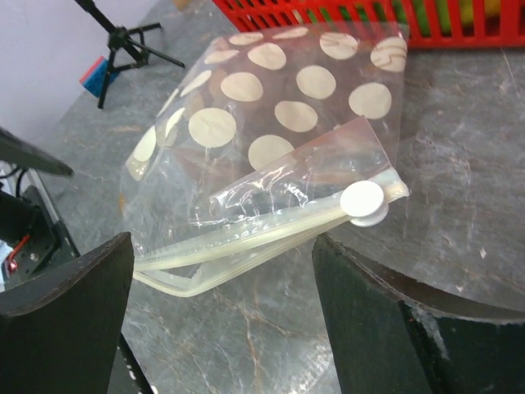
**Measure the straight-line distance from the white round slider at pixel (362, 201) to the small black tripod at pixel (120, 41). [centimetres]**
51.5

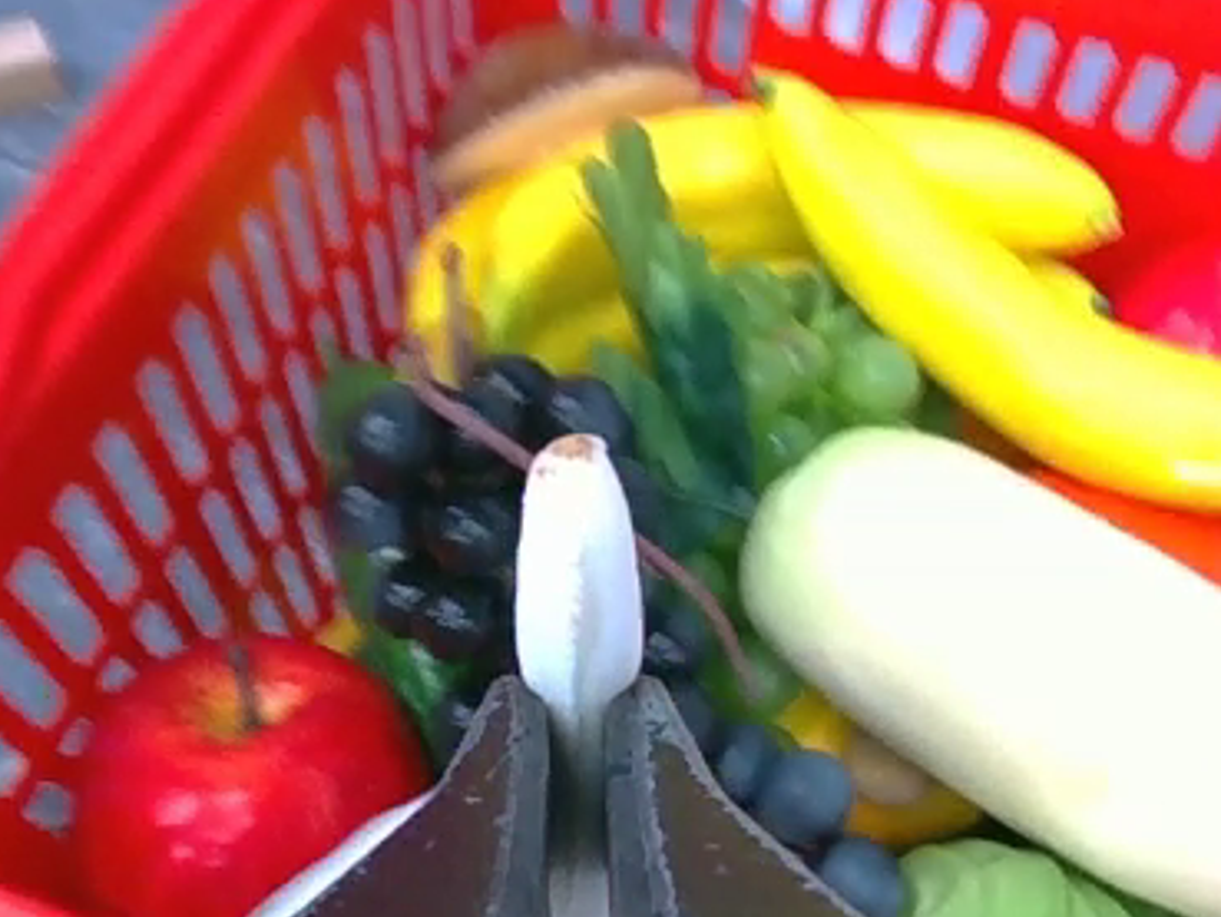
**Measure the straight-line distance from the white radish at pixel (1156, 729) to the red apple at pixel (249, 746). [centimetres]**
17.6

